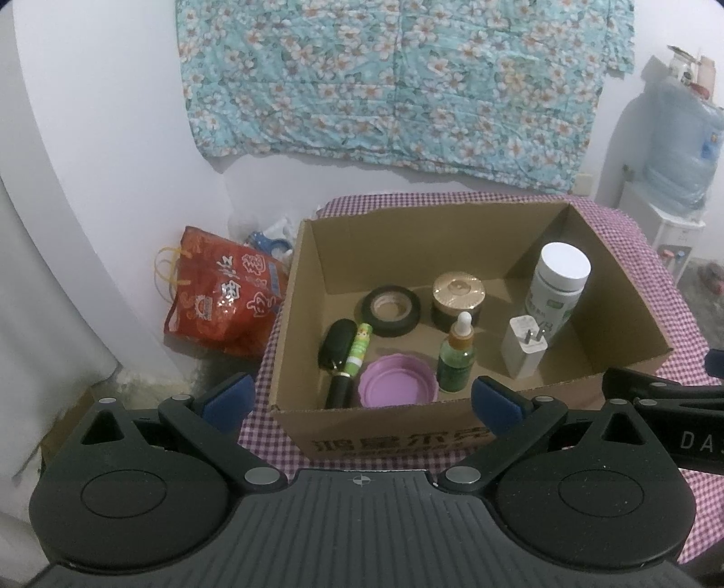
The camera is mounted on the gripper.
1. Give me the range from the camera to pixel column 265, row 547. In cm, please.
4.1
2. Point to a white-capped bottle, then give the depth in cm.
column 559, row 290, 25.4 cm
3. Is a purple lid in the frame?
yes
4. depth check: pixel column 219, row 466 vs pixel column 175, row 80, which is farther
pixel column 175, row 80
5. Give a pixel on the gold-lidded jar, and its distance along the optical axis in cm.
column 458, row 296, 32.0 cm
